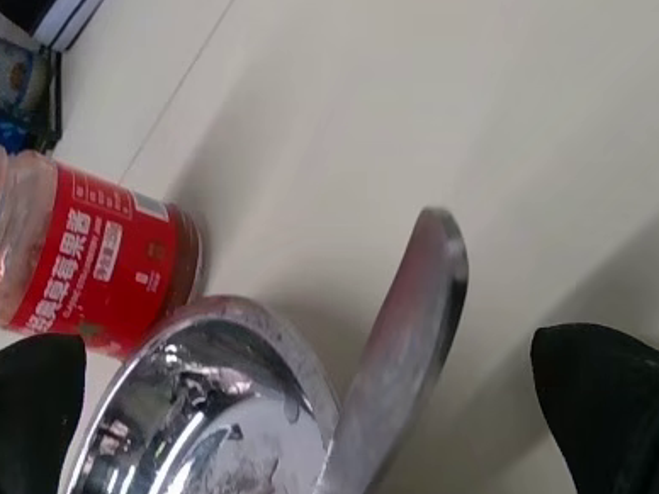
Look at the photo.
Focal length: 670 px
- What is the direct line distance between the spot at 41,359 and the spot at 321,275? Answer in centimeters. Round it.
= 10
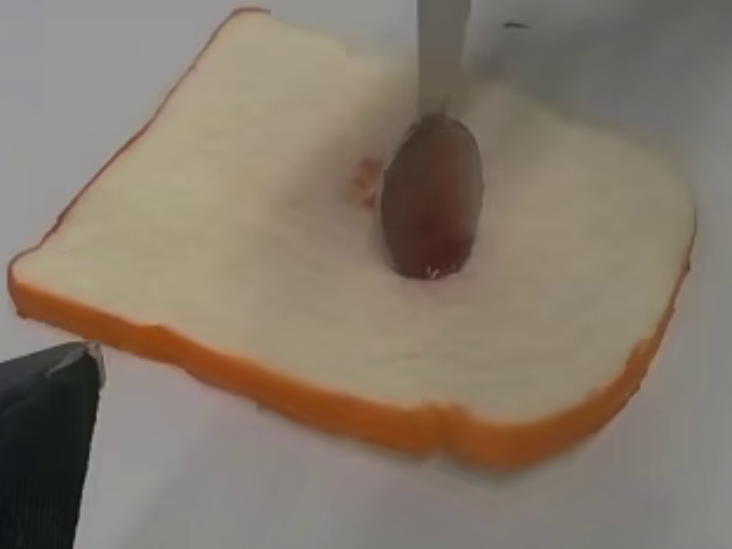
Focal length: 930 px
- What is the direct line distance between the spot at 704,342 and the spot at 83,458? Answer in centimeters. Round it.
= 15
